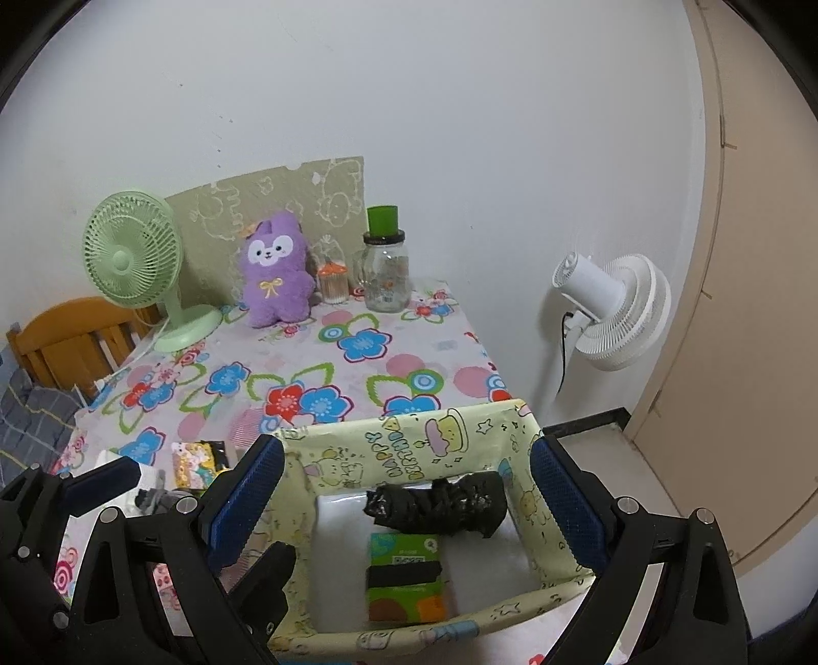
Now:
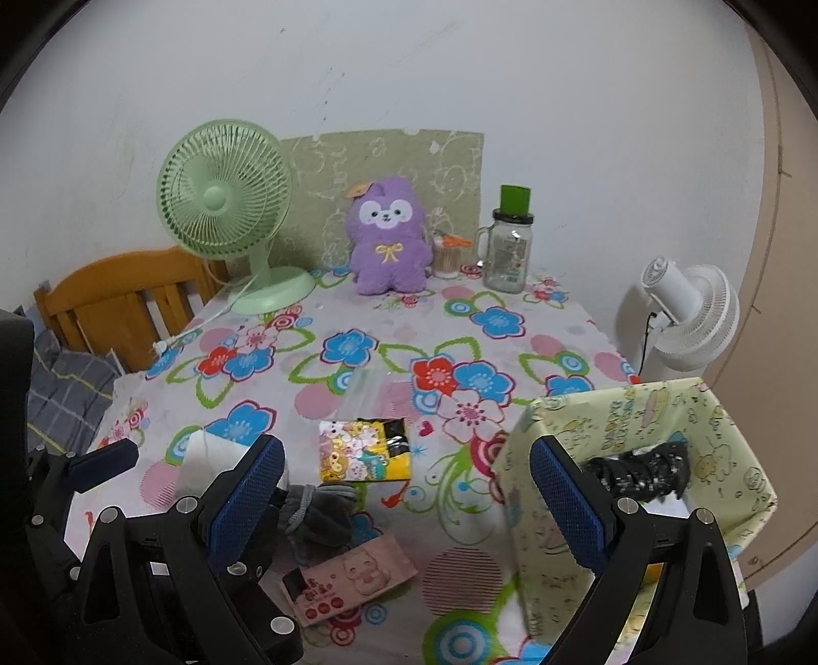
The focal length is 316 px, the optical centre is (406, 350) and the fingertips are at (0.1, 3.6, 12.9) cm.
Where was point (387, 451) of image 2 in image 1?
[214, 466]
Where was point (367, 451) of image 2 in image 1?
[201, 466]
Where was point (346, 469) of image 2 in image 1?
[190, 480]
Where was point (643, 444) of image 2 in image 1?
[457, 472]
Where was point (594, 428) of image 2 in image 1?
[361, 457]
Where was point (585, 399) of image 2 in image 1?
[327, 431]
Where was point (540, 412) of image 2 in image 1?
[283, 441]
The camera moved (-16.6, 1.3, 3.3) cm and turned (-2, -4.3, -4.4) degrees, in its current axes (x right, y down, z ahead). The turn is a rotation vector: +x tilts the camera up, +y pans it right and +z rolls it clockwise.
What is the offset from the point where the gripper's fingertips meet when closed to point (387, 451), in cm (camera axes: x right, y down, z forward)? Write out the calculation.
Same point in image 1: (214, 466)
Lens distortion: too large to triangulate
Depth by eye ≈ 24.2 cm
Right of the camera ≈ -1.5 cm
Down from the camera ≈ 8.0 cm
From the fingertips = (right, down, depth) - fingertips = (-1.5, 8.0, 24.2) - (0.1, 3.6, 12.9) = (-1.6, 4.4, 11.3) cm
Between the fingers? no
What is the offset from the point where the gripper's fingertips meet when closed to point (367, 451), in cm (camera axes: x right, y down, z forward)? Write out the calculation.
Same point in image 1: (201, 466)
Lens distortion: too large to triangulate
Depth by eye ≈ 24.2 cm
Right of the camera ≈ -3.1 cm
Down from the camera ≈ 8.1 cm
From the fingertips = (right, down, depth) - fingertips = (-3.1, 8.1, 24.2) - (0.1, 3.6, 12.9) = (-3.2, 4.5, 11.3) cm
Between the fingers? no
